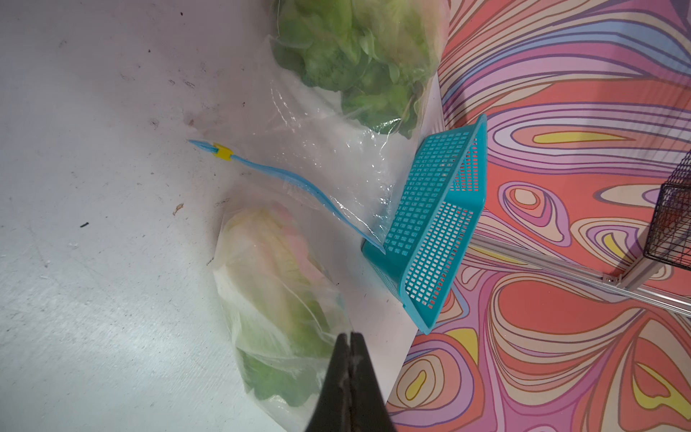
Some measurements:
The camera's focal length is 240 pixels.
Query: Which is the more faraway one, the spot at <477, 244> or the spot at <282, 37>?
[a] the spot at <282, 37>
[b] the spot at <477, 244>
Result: b
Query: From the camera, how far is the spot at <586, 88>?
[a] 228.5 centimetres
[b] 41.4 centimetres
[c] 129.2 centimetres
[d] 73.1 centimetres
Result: b
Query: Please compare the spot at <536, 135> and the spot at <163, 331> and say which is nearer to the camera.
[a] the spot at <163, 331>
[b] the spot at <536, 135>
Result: a
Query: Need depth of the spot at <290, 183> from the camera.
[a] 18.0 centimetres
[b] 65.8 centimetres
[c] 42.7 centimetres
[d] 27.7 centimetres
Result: d
